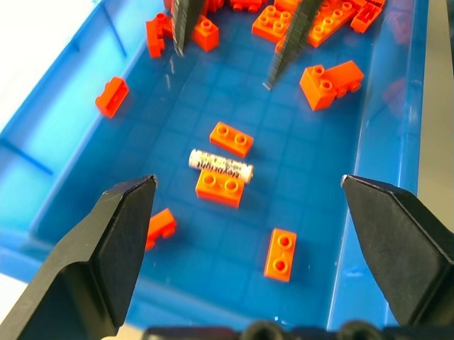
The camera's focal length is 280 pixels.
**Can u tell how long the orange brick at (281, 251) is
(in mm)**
29

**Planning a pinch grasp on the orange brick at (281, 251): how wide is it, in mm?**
15

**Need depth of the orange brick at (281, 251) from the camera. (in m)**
0.174

